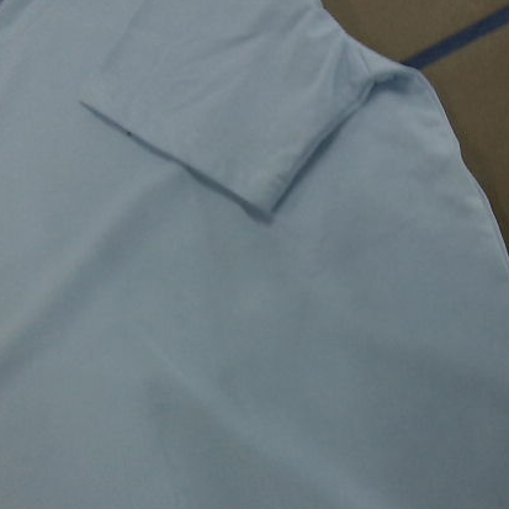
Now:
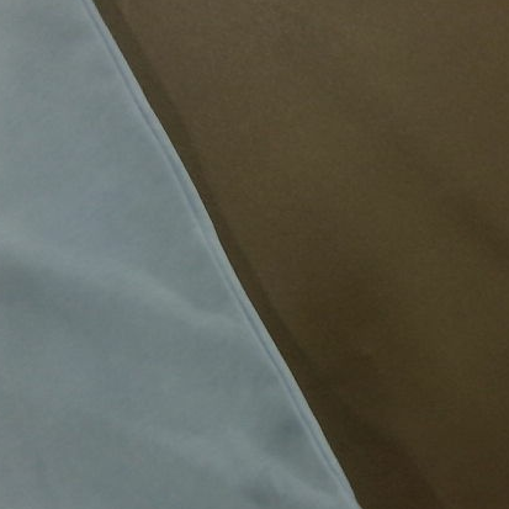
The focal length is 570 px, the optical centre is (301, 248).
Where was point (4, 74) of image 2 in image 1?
[487, 450]
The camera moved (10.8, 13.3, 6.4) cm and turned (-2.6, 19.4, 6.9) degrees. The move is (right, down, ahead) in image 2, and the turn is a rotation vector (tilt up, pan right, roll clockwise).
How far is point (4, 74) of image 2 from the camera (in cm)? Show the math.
Same point in image 1: (487, 450)
Lens distortion: small
Corrected for the turn = (487, 450) rotated by (2.6, -19.4, -6.9) degrees = (307, 400)
Parallax in y = 400 − 74 = 326 px
Pixels from centre = 400 − 248 = 152 px
Depth = (focal length × move down − pixels from centre × move ahead) ÷ parallax = (570 × 13.3 − 152 × 6.4) ÷ 326 = (7581 − 972.8) ÷ 326 = 6608.2 ÷ 326 = 20.3 cm
